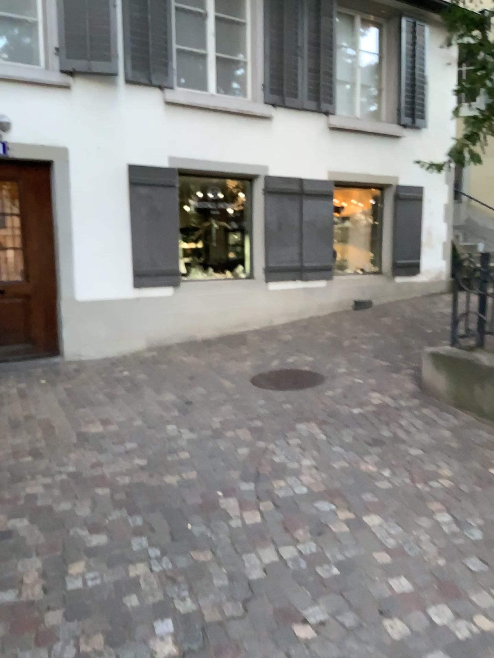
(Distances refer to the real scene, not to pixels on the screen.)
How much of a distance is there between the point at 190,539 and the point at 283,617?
0.69m

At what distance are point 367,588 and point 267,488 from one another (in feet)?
3.26

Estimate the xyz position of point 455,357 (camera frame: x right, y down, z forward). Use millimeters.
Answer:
(1686, 286, 4465)

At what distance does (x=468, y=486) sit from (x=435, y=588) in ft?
3.53

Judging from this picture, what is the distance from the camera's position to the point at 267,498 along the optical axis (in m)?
3.14

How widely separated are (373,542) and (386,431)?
1.47 m

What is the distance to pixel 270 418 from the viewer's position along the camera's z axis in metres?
4.41

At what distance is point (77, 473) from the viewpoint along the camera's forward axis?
347cm

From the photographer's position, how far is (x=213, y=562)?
2.54 meters

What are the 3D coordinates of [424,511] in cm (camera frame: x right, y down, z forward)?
(97, 103, 302)

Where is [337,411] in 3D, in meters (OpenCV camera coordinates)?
(0.75, 0.74, 4.55)

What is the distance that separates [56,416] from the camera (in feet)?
15.0

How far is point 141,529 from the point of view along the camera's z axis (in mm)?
2805

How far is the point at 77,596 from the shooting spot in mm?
2281

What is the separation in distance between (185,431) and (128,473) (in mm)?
752

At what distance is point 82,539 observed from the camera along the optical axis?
2.70 meters

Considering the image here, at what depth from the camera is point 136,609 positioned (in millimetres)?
2213
